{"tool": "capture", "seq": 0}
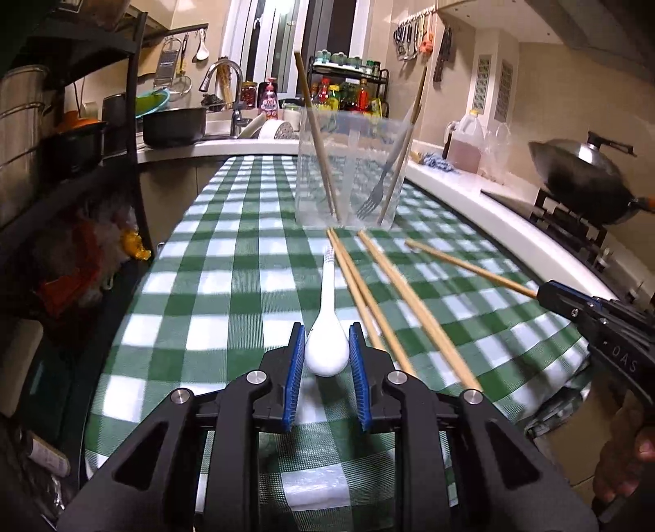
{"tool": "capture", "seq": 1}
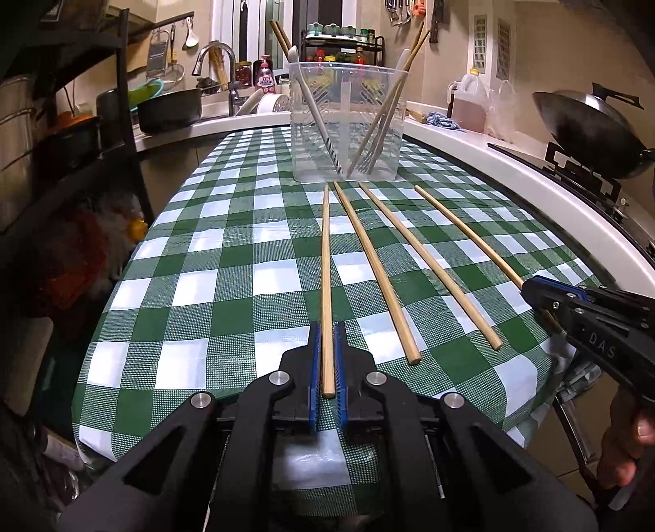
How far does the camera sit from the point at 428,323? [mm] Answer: Approximately 136 millimeters
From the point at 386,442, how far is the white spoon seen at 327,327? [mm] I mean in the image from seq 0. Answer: Approximately 77 millimeters
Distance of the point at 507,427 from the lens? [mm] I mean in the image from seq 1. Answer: Approximately 82 millimeters
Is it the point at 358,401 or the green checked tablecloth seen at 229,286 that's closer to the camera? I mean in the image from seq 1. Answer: The point at 358,401
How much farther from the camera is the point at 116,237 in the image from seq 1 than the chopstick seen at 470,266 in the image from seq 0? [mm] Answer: 334 millimeters
